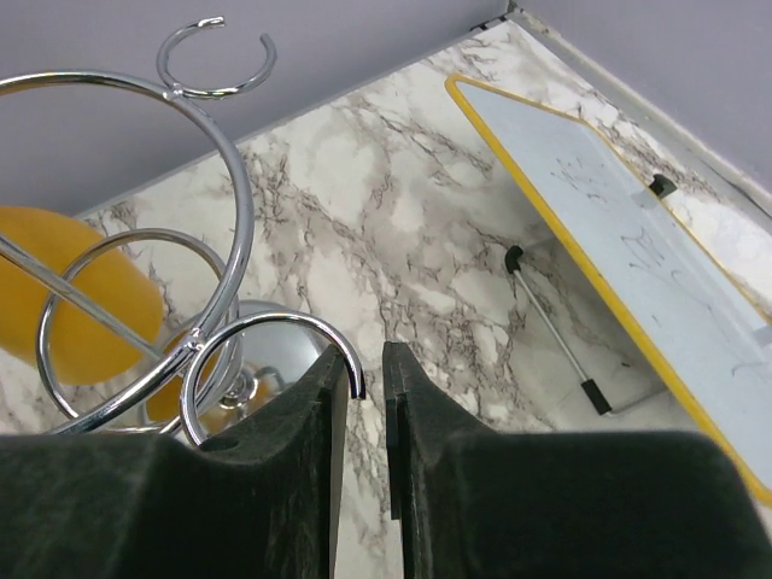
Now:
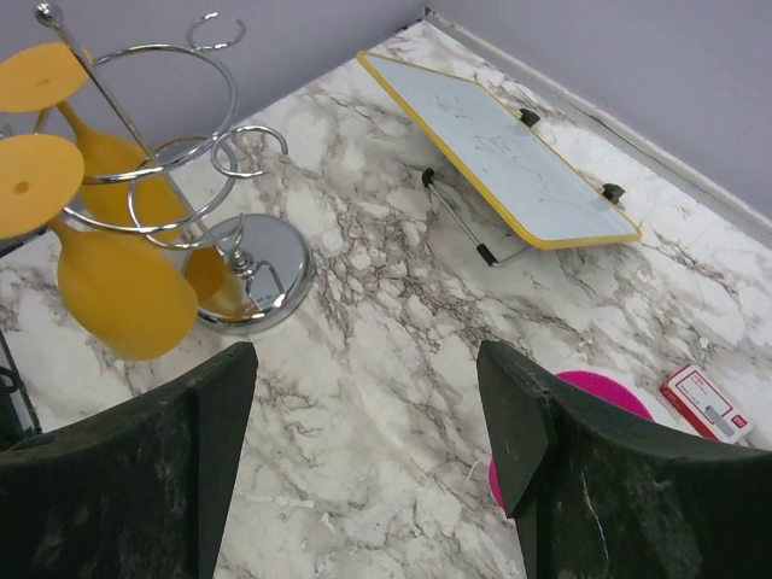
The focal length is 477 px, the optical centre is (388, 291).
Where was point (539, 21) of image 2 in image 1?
[686, 45]
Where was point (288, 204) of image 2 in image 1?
[311, 274]
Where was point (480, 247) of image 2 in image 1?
[588, 385]
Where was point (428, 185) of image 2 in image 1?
[514, 271]
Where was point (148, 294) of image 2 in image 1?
hidden
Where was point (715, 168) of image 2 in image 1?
out of view
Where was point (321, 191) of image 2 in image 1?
[359, 259]
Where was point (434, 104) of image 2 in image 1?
[559, 174]
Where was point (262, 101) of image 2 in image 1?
[285, 108]
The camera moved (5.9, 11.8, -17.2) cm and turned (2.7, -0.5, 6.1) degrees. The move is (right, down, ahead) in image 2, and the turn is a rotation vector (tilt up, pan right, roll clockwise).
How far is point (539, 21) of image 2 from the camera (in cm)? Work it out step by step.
In image 1: (686, 45)
Lens distortion: small
With the camera's turn undone = (686, 45) rotated by (-2.7, 0.5, -6.1) degrees = (658, 42)
Parallax in x = 658 - 539 = 119 px
Pixels from centre = 658 - 388 = 270 px
Depth = (focal length × move right - pixels from centre × move ahead) / parallax = (477 × 5.9 - 270 × (-17.2)) / 119 = (2814.3 - (-4644)) / 119 = 7458.3 / 119 = 62.7 cm
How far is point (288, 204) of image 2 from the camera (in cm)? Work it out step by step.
In image 1: (311, 274)
Lens distortion: small
With the camera's turn undone = (311, 274) rotated by (-2.7, 0.5, -6.1) degrees = (315, 304)
Parallax in y = 304 - 204 = 100 px
Pixels from centre = 304 - 291 = 13 px
Depth = (focal length × move down - pixels from centre × move ahead) / parallax = (477 × 11.8 - 13 × (-17.2)) / 100 = (5628.6 - (-223.6)) / 100 = 5852.2 / 100 = 58.5 cm
